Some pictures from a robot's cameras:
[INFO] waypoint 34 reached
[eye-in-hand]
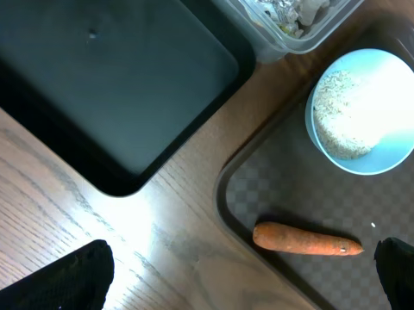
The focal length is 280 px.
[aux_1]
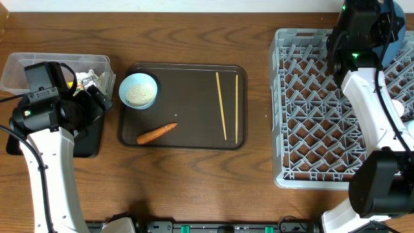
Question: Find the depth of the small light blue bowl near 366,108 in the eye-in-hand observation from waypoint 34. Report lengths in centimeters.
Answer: 30.3 centimeters

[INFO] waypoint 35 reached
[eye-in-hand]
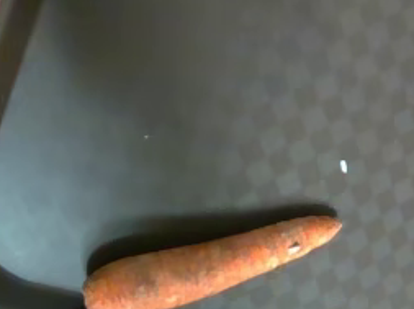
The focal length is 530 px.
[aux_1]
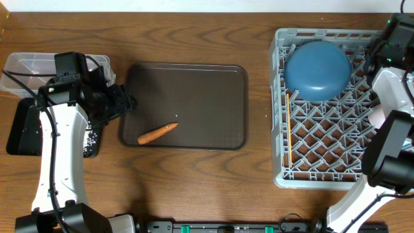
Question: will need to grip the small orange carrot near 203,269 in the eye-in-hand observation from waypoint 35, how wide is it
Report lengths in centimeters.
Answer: 2.4 centimeters

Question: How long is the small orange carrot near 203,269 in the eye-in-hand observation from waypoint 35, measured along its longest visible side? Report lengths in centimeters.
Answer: 13.1 centimeters

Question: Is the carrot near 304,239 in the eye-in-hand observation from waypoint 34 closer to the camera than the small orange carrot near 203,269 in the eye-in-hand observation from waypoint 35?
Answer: No

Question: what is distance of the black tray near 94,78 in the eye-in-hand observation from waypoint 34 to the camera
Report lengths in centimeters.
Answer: 26.6 centimeters

